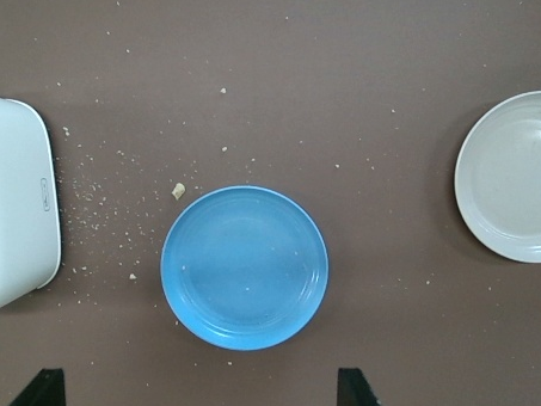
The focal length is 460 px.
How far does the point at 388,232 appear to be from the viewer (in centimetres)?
57.4

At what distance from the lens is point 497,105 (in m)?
0.55

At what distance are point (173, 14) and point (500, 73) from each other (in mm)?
392

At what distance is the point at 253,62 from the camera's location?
55.0 cm

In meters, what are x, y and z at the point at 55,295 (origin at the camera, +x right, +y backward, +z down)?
(-0.271, -0.560, 0.117)

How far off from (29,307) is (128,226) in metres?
0.17

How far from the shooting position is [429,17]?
55.6 cm

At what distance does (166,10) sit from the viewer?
0.54m

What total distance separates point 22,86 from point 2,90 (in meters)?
0.02

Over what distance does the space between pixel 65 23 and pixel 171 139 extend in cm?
18.8

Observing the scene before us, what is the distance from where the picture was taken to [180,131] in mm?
552

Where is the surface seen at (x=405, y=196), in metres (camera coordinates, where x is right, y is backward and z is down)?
(0.161, -0.571, -0.008)

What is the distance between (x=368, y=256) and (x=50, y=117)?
16.64 inches

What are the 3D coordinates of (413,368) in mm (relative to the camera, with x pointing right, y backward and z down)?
(177, -590, 206)

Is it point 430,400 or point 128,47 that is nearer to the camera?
point 128,47

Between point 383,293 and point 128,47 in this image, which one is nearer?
point 128,47

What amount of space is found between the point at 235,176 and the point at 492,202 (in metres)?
0.30

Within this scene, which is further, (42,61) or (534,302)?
(534,302)

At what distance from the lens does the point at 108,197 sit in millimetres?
554

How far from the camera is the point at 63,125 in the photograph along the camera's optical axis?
1.785 feet

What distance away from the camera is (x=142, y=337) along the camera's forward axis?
571 mm
